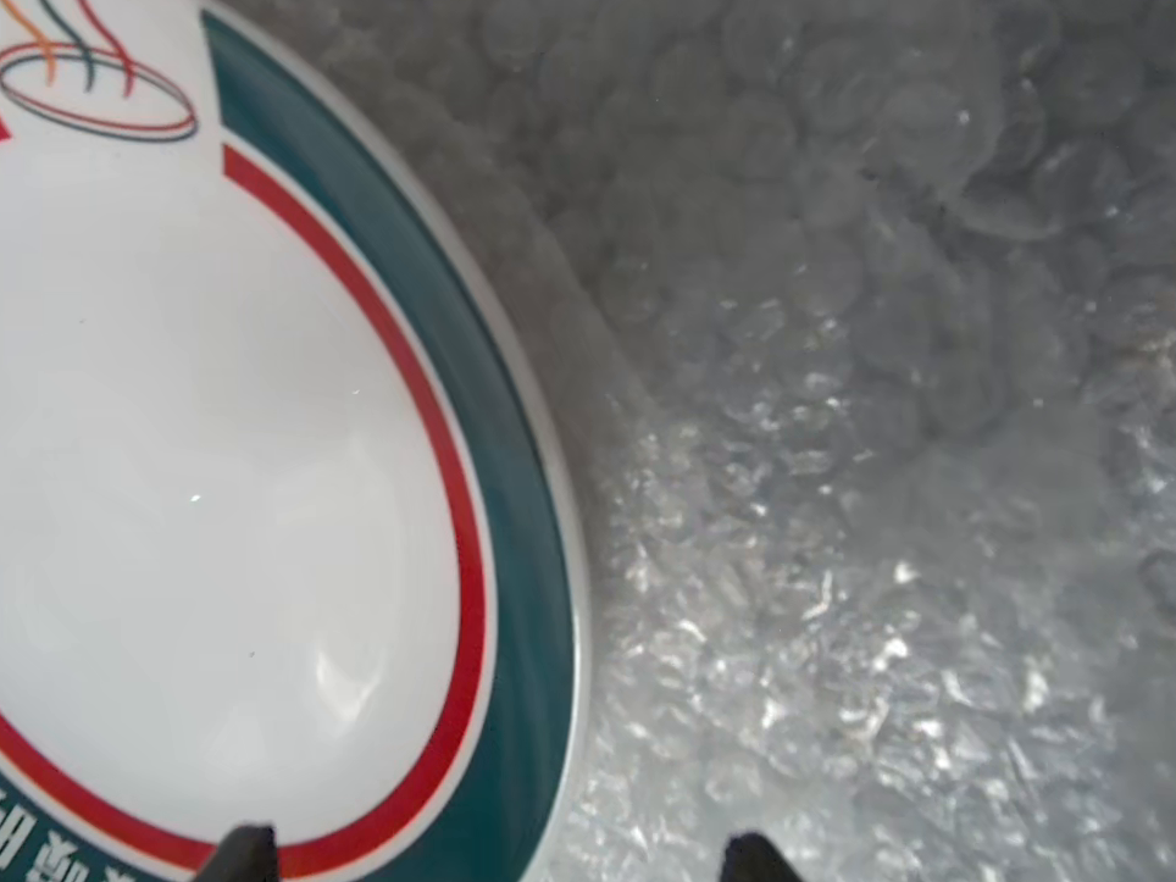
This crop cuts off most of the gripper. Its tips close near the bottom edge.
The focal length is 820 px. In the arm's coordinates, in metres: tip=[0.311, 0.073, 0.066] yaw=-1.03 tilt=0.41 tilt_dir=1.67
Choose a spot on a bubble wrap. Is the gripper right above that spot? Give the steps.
Bubble wrap: at (1042, 90)
Going straight down, the gripper lands at: (631, 629)
Gap right in the picture ~ 0.048 m
Gap up in the picture ~ 0.082 m
Picture right, in the arm's axes = (cos(yaw), sin(yaw)) = (cos(-1.03), sin(-1.03)) = (0.515, -0.857)
Picture up, in the arm's axes = (-sin(yaw), cos(yaw)) = (0.857, 0.515)
Move = gap right * picture right + gap up * picture up = 0.048 * (0.515, -0.857) + 0.082 * (0.857, 0.515) = (0.095, 0.001) m
Target = tip + move = (0.311, 0.073) + (0.095, 0.001) = (0.406, 0.074) m
Length of the move = sqrt(0.095**2 + 0.001**2) = 0.095 m
Lined up (within 0.02 m)? 0.095 >= 0.02, so no
